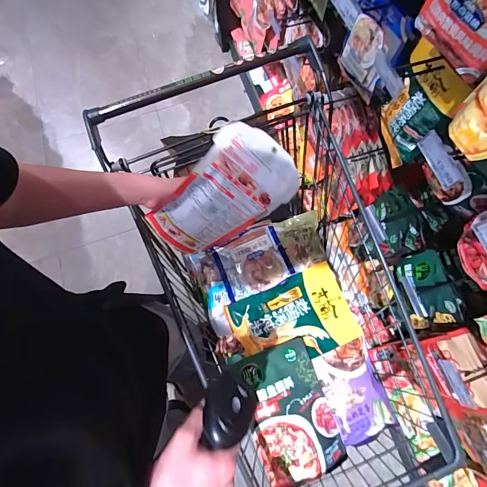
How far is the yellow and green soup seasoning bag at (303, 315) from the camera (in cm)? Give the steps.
Opposite edges: (232, 339), (340, 288)
Actual size ≈ 29.4 cm
Apparent size = √((340 − 232)² + (339 − 288)²) = 119 px
Focal length ≈ 330 px
Depth = focal length × actual size / apparent size = 330 × 29.4 / 119 = 81.5 cm
